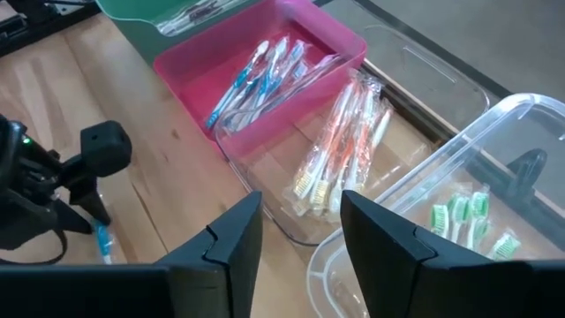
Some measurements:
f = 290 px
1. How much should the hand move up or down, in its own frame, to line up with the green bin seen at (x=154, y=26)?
83 millimetres up.
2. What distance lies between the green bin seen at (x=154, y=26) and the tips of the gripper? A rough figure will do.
380 millimetres.
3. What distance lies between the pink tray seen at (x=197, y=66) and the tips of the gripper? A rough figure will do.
409 millimetres.
